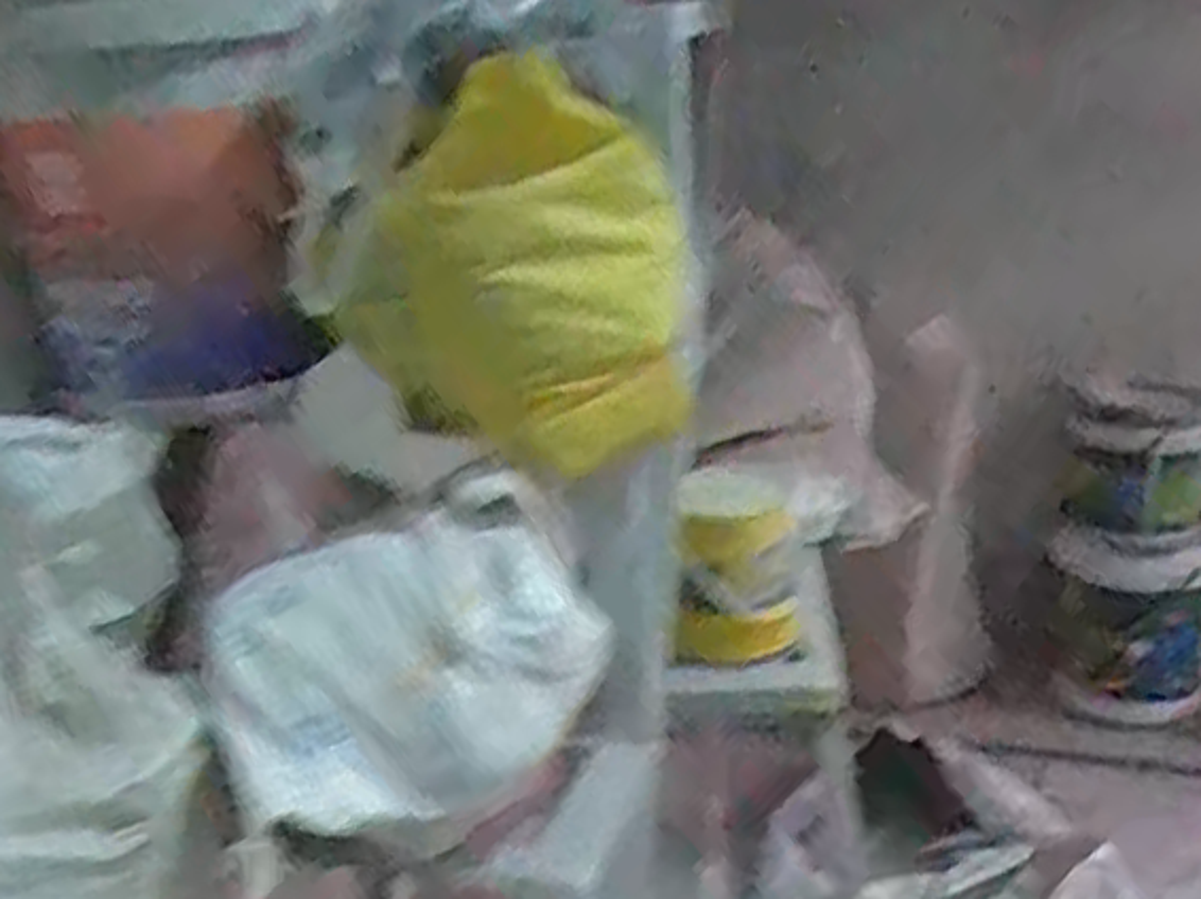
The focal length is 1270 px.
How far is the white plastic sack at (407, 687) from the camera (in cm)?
85.4
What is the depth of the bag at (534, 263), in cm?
82.8
